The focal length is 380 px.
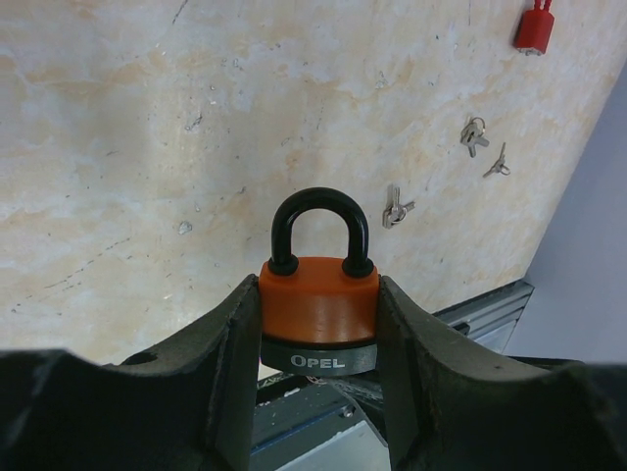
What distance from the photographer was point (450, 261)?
1.543ft

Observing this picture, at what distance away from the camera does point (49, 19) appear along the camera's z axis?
0.16m

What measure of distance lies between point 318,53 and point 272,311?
176mm

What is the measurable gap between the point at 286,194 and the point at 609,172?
0.57 meters

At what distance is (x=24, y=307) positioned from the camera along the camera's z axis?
203mm

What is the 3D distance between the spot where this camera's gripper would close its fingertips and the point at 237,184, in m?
0.12

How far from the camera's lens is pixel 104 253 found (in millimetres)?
216

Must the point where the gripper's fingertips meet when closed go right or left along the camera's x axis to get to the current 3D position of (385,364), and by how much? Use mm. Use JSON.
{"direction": "right", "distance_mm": 20}

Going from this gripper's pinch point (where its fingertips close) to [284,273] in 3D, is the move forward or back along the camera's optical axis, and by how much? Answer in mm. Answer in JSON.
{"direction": "back", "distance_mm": 18}

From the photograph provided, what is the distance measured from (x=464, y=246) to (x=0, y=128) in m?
0.45

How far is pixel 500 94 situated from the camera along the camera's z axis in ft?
1.23

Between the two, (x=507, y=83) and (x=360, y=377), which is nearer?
(x=360, y=377)

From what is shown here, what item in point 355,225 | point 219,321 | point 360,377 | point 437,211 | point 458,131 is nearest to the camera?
point 219,321

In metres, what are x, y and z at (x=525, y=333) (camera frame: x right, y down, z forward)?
(0.398, 0.186, 0.730)

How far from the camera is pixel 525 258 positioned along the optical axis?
62.6 cm

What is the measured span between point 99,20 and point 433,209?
320 mm

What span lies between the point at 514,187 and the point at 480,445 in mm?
493

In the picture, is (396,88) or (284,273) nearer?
(284,273)

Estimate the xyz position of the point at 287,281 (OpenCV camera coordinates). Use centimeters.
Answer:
(-1.1, 1.5, 13.0)

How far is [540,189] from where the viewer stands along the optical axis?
21.12 inches

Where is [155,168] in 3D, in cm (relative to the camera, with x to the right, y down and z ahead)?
(-9.1, -3.8, 21.1)

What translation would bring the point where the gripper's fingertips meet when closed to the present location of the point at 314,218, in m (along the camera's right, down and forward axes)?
(-0.004, -0.033, 0.152)

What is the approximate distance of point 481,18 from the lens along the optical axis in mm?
311

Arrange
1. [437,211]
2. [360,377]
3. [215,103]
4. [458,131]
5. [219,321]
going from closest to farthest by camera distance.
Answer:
[219,321] → [360,377] → [215,103] → [458,131] → [437,211]

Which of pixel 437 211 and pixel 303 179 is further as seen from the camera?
pixel 437 211

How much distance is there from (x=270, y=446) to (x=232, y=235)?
26.4cm

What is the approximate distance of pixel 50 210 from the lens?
0.623 feet
